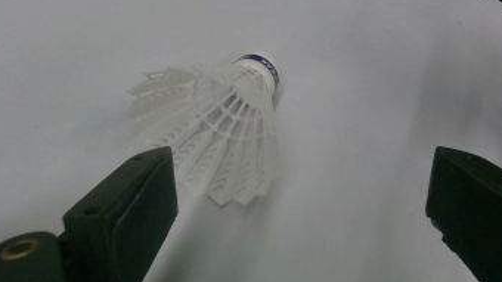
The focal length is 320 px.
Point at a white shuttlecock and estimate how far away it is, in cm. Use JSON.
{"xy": [201, 108], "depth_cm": 16.8}
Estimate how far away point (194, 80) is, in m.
0.174
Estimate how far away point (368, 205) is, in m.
0.164
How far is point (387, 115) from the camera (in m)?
0.201
